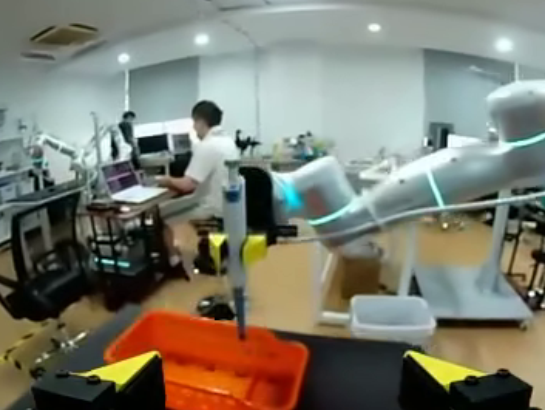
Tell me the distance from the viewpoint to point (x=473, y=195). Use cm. 47.7 centimetres.
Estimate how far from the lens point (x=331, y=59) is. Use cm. 473.3 centimetres.
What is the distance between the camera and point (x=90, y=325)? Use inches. 72.3 inches.
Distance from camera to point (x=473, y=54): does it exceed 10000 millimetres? No.
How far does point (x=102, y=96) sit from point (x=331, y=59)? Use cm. 412.3 centimetres.
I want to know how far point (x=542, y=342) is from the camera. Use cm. 140.4 centimetres.
